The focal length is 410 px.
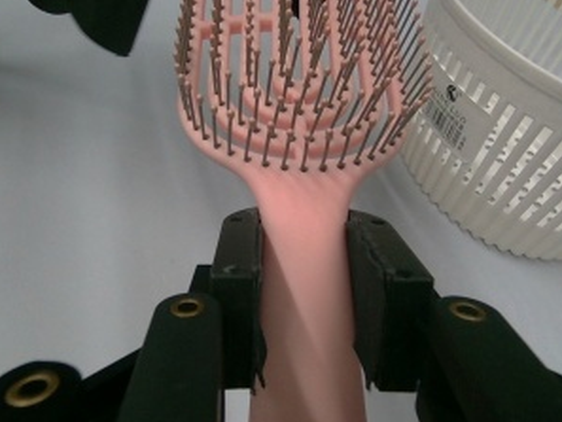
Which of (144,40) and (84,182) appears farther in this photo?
(144,40)

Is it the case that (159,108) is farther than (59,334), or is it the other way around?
(159,108)

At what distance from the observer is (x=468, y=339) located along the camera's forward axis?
62 millimetres

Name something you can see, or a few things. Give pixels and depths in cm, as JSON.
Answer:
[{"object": "pink stem", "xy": [303, 298], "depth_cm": 8.8}]

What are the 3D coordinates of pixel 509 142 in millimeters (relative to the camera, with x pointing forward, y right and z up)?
(178, 97, 29)

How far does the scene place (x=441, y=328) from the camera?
0.215 ft

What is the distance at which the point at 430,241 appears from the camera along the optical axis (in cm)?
22.9

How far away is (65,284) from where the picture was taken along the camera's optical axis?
203mm

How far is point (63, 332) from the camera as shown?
0.19m

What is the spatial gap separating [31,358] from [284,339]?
0.511ft

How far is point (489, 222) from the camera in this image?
21.5 centimetres

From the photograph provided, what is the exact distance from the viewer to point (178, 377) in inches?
2.12

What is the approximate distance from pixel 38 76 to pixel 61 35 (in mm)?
54

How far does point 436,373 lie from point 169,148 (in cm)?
22.5

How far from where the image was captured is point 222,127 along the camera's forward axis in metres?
0.10

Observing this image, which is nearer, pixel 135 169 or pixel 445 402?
pixel 445 402

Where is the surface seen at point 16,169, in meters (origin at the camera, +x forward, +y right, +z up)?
(0.244, -0.163, 0.026)

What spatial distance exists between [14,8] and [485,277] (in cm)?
41.6
